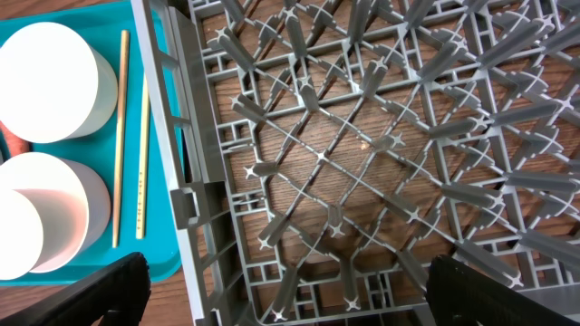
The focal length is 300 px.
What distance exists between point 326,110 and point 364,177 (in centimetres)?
7.5

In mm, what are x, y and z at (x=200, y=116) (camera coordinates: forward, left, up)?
(263, 77, 41)

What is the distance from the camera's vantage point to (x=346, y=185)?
0.288 meters

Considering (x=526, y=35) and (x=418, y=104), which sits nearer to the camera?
(x=526, y=35)

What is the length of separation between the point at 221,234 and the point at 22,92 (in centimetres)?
25.1

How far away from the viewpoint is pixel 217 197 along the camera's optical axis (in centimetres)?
27.7

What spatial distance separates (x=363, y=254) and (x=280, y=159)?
0.123 metres

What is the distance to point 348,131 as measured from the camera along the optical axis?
0.288 meters

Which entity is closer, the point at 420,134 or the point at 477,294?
the point at 477,294

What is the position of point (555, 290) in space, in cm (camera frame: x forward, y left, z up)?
(24.7, -22.7, -10.9)

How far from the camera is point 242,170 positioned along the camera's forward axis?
0.303m

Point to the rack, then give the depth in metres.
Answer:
[363, 136], 0.274 metres

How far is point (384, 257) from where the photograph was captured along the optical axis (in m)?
0.280

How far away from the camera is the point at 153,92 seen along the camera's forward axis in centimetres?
21.3

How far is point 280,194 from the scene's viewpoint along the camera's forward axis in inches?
11.68

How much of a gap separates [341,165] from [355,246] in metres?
0.080

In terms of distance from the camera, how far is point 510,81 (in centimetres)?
25.4

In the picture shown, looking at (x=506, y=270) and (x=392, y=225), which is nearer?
(x=506, y=270)
